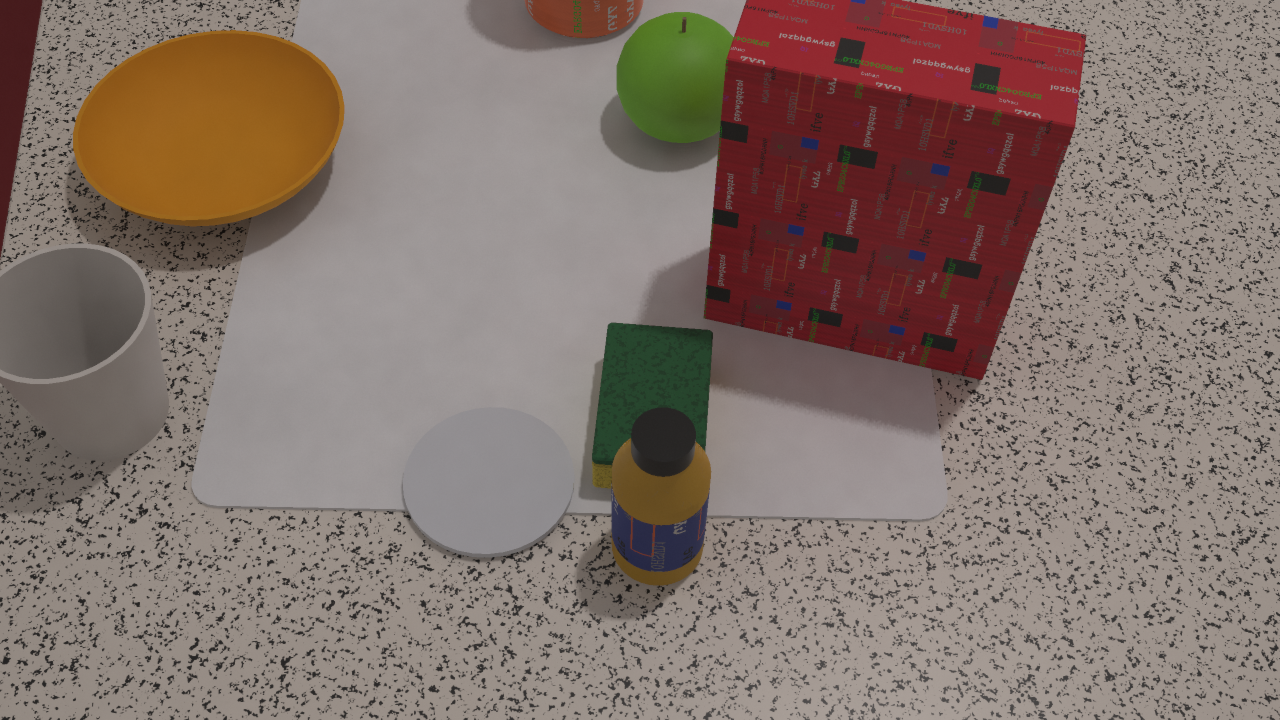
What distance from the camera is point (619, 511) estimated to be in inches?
27.20

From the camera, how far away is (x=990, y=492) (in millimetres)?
769

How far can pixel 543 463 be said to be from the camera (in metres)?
0.77

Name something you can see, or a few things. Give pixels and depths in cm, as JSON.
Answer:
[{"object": "bottle", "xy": [660, 498], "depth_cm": 66.8}, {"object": "bowl", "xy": [209, 127], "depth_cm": 91.0}]

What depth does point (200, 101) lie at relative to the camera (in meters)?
0.92

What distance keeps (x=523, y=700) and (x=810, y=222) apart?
0.925 ft

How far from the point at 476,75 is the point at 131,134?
22.1 cm

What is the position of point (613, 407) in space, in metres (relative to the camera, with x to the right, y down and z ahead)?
(-0.014, 0.025, 0.757)

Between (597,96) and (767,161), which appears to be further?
(597,96)

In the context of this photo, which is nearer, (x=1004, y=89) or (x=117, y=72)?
(x=1004, y=89)

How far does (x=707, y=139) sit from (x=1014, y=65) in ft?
0.92

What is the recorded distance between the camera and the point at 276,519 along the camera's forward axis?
2.467 ft

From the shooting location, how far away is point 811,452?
779mm

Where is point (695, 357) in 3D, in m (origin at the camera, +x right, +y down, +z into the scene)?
(0.030, -0.001, 0.778)

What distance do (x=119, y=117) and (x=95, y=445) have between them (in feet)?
0.80

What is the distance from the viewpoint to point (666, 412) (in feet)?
2.19

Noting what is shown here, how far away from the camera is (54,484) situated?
30.00 inches

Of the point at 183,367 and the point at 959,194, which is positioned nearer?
the point at 959,194
